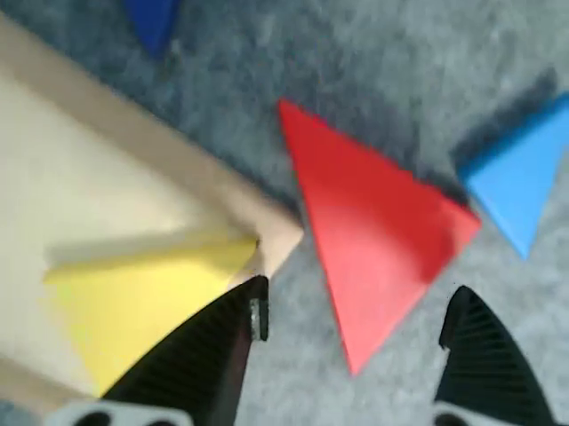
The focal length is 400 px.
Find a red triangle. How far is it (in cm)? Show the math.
Location: (374, 235)
Edge pixels: (314, 237), (450, 199)
Size in pixels = sqrt((450 - 314)^2 + (237 - 199)^2) = 141 px
Physical size ≈ 4.1 cm
Depth = focal length * physical size / size in pixels = 400 * 4.1 / 141 = 11.6 cm
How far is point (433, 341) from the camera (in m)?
0.146
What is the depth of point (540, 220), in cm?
12.8
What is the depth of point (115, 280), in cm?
12.6
